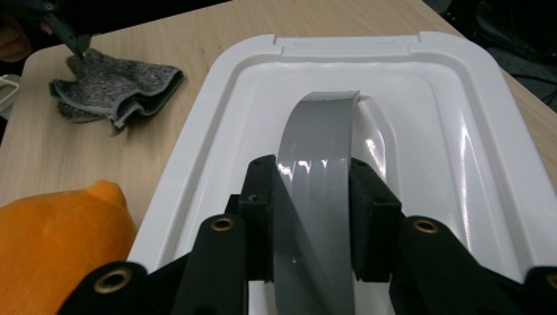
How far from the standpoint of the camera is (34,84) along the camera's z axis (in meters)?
0.402

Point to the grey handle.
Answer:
(314, 197)

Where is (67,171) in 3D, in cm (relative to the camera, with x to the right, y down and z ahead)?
(-23.4, 1.5, 31.4)

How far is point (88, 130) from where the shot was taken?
34.5 centimetres

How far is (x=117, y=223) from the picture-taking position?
0.661ft

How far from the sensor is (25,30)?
0.941ft

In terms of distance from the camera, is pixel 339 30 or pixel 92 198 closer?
pixel 92 198

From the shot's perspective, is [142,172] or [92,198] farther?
[142,172]

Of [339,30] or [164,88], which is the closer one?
[164,88]

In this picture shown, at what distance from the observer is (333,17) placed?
427mm

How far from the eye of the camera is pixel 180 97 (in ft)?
1.183

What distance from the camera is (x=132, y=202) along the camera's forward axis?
0.934 ft

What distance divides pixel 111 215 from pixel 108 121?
0.194m

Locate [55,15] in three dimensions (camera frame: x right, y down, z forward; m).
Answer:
(-0.213, -0.136, 0.271)

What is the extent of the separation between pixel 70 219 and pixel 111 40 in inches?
14.49

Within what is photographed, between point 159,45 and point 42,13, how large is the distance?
167 mm

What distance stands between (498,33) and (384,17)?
1.282 meters

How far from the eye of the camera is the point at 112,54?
42.4 centimetres
